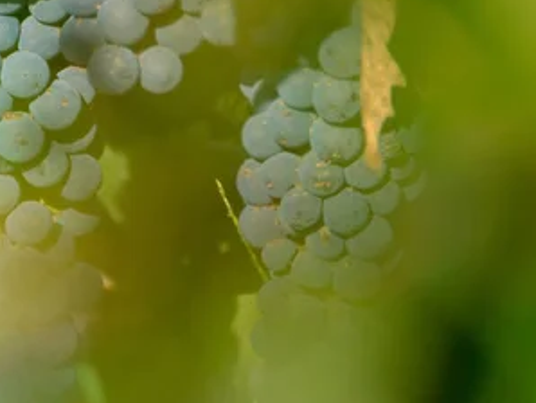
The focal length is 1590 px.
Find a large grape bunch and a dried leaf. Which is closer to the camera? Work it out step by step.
Large grape bunch: pixel (322, 197), depth ~ 49.7 cm
Dried leaf: pixel (376, 63), depth ~ 44.2 cm
Comparison: 44.2 < 49.7
Answer: dried leaf
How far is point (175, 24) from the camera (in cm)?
48.5
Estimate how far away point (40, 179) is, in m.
0.51
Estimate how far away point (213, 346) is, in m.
0.51
